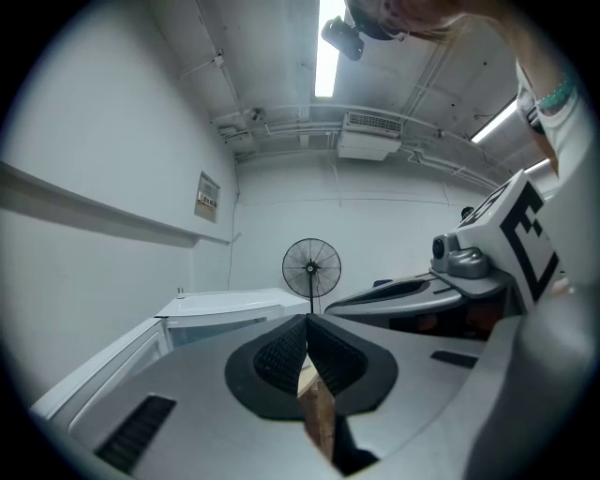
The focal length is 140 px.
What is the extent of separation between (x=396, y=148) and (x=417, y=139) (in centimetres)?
64.8

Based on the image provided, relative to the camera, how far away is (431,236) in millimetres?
2133

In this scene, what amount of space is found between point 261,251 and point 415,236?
105.25 inches

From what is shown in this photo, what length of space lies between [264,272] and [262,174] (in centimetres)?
167.6

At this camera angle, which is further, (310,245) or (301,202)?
(301,202)

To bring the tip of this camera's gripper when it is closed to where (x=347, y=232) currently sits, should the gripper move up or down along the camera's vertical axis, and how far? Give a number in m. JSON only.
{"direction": "up", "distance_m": 0.231}

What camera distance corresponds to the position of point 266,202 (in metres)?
2.23

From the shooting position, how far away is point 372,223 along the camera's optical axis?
2178mm

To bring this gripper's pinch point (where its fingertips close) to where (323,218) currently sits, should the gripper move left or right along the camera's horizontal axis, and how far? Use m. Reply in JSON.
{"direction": "right", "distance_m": 0.335}

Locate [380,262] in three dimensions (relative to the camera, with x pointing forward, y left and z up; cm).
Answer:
(209.1, -124.9, -31.5)

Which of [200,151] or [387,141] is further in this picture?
[387,141]

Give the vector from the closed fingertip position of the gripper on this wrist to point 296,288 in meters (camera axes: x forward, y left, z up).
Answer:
(1.716, 0.079, -0.544)

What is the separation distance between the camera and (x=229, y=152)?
1.95 meters

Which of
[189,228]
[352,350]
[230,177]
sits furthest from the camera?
[230,177]

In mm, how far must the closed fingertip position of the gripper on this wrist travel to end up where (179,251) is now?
1710

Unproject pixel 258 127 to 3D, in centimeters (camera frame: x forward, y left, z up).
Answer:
(170.6, 65.2, 173.5)

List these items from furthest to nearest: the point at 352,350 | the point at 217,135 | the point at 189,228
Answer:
the point at 217,135 → the point at 189,228 → the point at 352,350

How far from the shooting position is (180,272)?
1.21m

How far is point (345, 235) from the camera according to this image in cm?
215.0

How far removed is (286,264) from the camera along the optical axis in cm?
184.2

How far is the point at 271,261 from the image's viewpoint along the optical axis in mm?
2083

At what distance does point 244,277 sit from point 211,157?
5.814ft

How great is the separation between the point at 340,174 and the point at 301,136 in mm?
941

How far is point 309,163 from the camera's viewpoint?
2323 mm

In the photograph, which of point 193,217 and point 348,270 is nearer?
point 193,217

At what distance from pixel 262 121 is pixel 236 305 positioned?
7.833 feet

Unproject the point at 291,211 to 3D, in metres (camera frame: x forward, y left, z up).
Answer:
(2.211, 0.175, 0.509)
